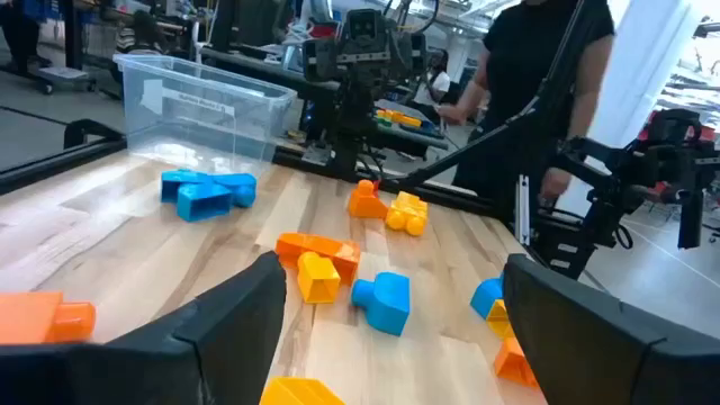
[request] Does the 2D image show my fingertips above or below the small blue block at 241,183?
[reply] Below.
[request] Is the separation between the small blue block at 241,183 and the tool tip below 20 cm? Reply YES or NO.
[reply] NO.
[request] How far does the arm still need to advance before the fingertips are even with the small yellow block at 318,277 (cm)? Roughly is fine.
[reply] Roughly 22 cm.
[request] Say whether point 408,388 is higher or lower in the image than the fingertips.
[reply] Lower.
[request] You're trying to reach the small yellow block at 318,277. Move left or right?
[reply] Left.
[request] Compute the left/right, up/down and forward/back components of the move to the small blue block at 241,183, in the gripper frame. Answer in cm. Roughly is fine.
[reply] Left: 18 cm, down: 9 cm, forward: 40 cm.
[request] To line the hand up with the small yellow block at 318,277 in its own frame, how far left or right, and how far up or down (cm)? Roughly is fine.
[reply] Left: 5 cm, down: 13 cm.
